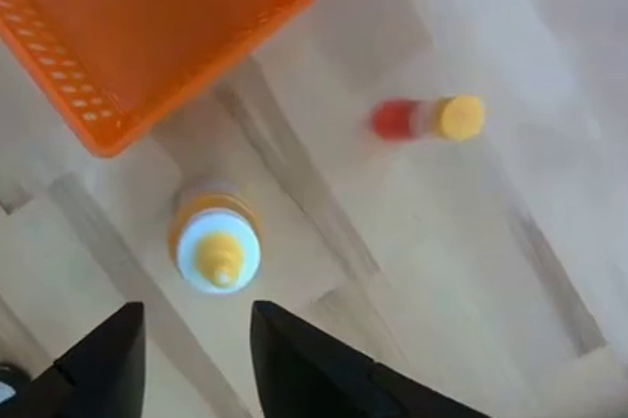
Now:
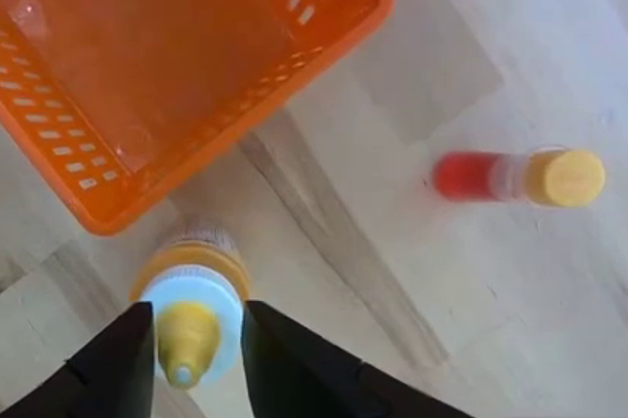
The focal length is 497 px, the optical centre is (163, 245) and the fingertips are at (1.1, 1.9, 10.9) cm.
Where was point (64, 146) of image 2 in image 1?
[70, 86]
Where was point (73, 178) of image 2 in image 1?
[78, 111]
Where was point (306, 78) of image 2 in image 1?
[268, 32]
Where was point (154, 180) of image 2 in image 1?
[143, 114]
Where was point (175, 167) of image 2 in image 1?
[160, 104]
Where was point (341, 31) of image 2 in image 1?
out of view
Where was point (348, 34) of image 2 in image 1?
out of view
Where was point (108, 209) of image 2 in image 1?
[106, 137]
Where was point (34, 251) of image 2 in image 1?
[40, 178]
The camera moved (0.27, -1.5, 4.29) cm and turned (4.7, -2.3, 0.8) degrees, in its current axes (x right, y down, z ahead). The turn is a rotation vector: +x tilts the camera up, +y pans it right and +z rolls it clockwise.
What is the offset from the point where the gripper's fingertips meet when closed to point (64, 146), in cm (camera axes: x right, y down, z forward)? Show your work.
Match in image 1: (70, 86)
Lens distortion: small
With the camera's turn undone = (70, 86) rotated by (-4.7, 2.3, -0.8) degrees = (90, 132)
Parallax in x = 90 − 64 = 26 px
Pixels from centre = 90 − 163 = -73 px
Depth = (focal length × move right − pixels from centre × move ahead) ÷ parallax = (497 × 0.27 − (-73) × 4.29) ÷ 26 = (134.19 − (-313.17)) ÷ 26 = 447.36 ÷ 26 = 17.2 cm
Right of the camera = (x − centre x) × depth ÷ focal length = (64 − 163) × 17.2 ÷ 497 = -3.4 cm
Down from the camera = (y − centre y) × depth ÷ focal length = (146 − 245) × 17.2 ÷ 497 = -3.4 cm
Offset = (right, down, depth) − fingertips = (-3.4, -3.4, 17.2) − (1.1, 1.9, 10.9) = (-4.5, -5.3, 6.3) cm
Would closing now pinch that exact spot? no
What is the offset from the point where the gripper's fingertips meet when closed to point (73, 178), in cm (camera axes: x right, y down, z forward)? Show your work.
Match in image 1: (78, 111)
Lens distortion: small
With the camera's turn undone = (78, 111) rotated by (-4.7, 2.3, -0.8) degrees = (98, 156)
Parallax in x = 98 − 73 = 25 px
Pixels from centre = 98 − 163 = -65 px
Depth = (focal length × move right − pixels from centre × move ahead) ÷ parallax = (497 × 0.27 − (-65) × 4.29) ÷ 25 = (134.19 − (-278.85)) ÷ 25 = 413.04 ÷ 25 = 16.5 cm
Right of the camera = (x − centre x) × depth ÷ focal length = (73 − 163) × 16.5 ÷ 497 = -3.0 cm
Down from the camera = (y − centre y) × depth ÷ focal length = (178 − 245) × 16.5 ÷ 497 = -2.2 cm
Offset = (right, down, depth) − fingertips = (-3.0, -2.2, 16.5) − (1.1, 1.9, 10.9) = (-4.1, -4.1, 5.6) cm
Would closing now pinch that exact spot? no
